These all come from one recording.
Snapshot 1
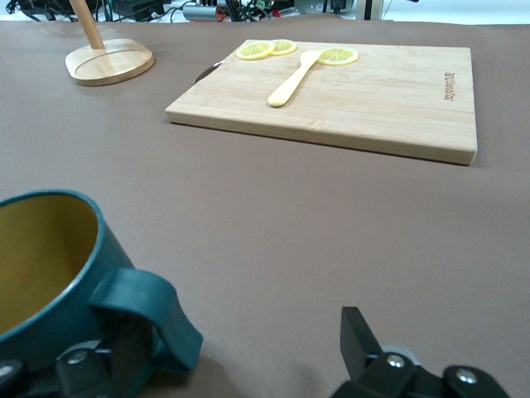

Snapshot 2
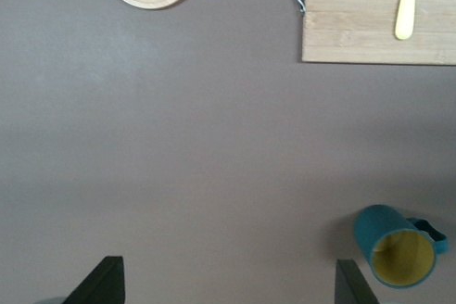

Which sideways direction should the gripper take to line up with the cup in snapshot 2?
Right

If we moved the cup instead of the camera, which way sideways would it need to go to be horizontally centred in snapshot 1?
Right

